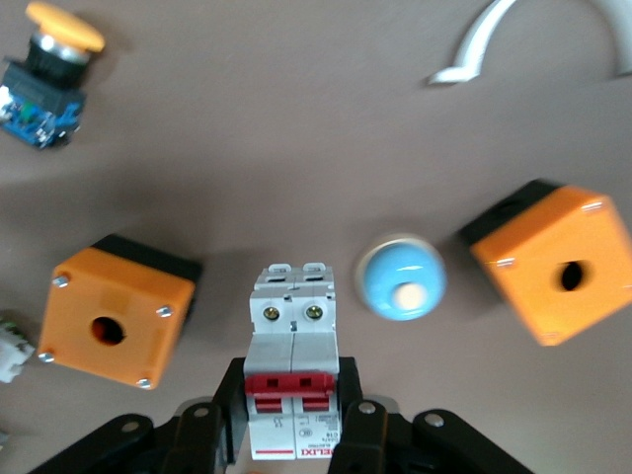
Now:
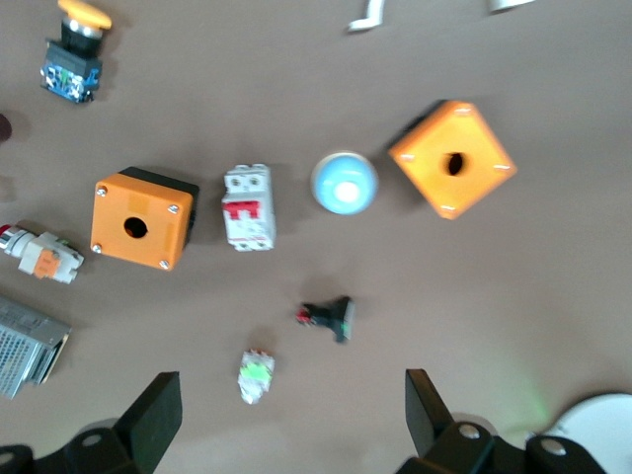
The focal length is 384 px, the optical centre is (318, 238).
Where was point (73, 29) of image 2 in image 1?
[46, 48]
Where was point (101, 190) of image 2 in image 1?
[62, 277]
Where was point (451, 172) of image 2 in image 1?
[564, 286]
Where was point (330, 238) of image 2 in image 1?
[370, 342]
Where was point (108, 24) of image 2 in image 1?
[99, 45]
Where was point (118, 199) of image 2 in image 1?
[85, 291]
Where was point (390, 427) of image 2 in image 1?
out of view
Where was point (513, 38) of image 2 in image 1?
out of view
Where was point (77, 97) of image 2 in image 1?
[43, 140]
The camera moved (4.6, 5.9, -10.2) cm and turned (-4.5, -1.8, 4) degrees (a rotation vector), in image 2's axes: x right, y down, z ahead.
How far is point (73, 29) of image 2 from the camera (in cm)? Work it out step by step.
Match in image 1: (46, 48)
Lens distortion: small
Without the rotation = (46, 48) rotated by (4.5, 1.8, -4) degrees = (39, 34)
Parallax in x = 39 - 73 = -34 px
Pixels from centre = 39 - 318 = -279 px
Depth = (focal length · move right - pixels from centre · move ahead) / parallax = (384 · 4.6 - (-279) · (-10.2)) / (-34) = (1766.4 - 2845.8) / (-34) = -1079.4 / (-34) = 31.7 cm
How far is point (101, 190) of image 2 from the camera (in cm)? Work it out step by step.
Match in image 1: (62, 277)
Lens distortion: small
Without the rotation = (62, 277) rotated by (4.5, 1.8, -4) degrees = (83, 263)
Parallax in y = 263 - 190 = 73 px
Pixels from centre = 263 - 238 = 25 px
Depth = (focal length · move down - pixels from centre · move ahead) / parallax = (384 · 5.9 - 25 · (-10.2)) / 73 = (2265.6 - (-255)) / 73 = 2520.6 / 73 = 34.5 cm
